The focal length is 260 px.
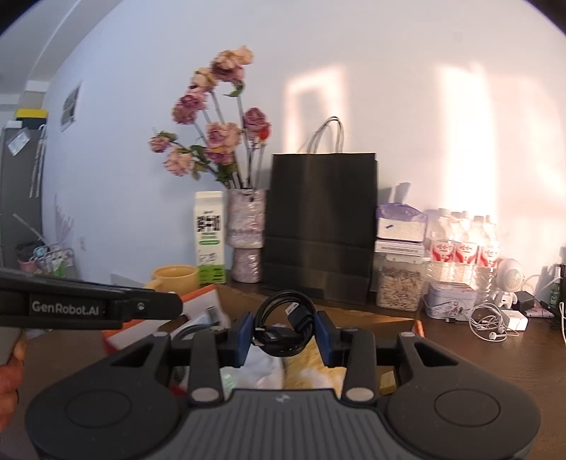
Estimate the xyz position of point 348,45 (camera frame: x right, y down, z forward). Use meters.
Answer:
(0.185, -0.602, 0.557)

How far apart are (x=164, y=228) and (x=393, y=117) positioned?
2.851 ft

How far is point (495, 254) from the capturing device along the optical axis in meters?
0.476

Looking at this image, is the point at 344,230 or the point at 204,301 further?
the point at 344,230

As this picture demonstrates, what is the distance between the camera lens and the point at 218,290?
17.34 inches

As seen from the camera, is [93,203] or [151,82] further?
[93,203]

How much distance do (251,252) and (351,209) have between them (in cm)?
27.6

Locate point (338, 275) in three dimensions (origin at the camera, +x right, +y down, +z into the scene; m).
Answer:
(0.120, 0.045, 0.578)

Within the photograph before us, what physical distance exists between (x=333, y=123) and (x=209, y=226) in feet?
1.374

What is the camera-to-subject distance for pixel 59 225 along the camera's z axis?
1.480m

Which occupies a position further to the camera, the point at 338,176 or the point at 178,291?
the point at 338,176

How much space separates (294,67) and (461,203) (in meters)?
0.600

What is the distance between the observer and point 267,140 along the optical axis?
711 mm

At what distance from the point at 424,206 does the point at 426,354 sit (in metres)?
0.599

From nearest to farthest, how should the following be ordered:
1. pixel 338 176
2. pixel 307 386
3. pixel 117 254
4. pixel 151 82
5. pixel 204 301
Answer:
1. pixel 307 386
2. pixel 204 301
3. pixel 338 176
4. pixel 151 82
5. pixel 117 254

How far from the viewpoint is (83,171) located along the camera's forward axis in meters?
1.208

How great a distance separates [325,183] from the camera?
22.30 inches

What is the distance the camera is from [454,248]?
1.717ft

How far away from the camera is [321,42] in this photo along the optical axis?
585 mm

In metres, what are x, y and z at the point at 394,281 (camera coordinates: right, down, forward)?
(0.233, 0.055, 0.522)

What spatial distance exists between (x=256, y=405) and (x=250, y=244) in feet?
2.015

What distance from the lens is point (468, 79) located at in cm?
44.5

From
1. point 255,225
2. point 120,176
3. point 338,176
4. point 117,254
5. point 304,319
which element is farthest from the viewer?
point 117,254
